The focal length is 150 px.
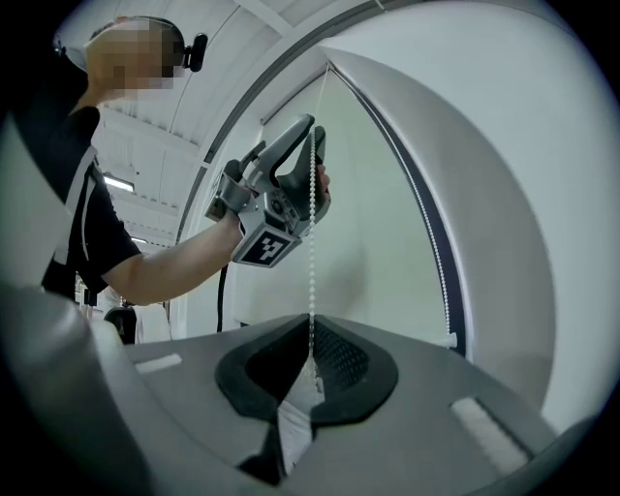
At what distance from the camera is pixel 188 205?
2170 millimetres

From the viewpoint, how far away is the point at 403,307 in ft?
0.804

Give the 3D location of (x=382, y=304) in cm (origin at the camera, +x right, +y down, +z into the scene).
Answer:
(13.9, 12.1, 27.1)

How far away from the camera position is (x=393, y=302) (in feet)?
0.846

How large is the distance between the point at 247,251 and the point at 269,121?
4.349ft

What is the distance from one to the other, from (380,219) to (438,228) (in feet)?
0.395

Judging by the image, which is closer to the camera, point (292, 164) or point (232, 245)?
point (232, 245)

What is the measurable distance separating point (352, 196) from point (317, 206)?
220 mm

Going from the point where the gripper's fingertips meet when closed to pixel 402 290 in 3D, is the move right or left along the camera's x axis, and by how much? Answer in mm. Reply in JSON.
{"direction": "right", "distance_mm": 179}

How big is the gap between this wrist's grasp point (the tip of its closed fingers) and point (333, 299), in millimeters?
253

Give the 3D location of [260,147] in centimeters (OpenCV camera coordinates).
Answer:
(-6.4, -11.5, 14.7)

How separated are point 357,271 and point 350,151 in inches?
13.74

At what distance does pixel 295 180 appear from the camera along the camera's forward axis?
7.22 inches

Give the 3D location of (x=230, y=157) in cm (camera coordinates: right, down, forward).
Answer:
(-50.7, -53.2, 72.9)

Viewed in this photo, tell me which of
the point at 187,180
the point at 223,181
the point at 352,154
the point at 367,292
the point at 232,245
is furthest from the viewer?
the point at 187,180

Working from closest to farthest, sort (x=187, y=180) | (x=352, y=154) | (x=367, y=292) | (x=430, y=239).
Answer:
(x=430, y=239) < (x=367, y=292) < (x=352, y=154) < (x=187, y=180)

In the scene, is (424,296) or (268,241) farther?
(424,296)

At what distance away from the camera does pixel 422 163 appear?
0.256 meters

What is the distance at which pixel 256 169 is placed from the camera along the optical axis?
155mm

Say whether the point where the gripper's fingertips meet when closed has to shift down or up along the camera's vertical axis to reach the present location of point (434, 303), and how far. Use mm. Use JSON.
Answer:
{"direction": "down", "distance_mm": 54}

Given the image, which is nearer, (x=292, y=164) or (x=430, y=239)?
(x=430, y=239)

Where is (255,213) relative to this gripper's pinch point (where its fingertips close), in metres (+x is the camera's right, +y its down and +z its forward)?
(-0.054, -0.086, 0.036)

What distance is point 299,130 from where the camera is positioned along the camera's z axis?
0.141 m

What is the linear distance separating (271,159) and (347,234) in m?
0.245

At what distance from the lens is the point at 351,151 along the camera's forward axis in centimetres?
38.5

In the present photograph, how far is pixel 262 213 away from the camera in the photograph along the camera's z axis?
0.139 m

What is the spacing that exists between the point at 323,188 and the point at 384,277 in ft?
0.711
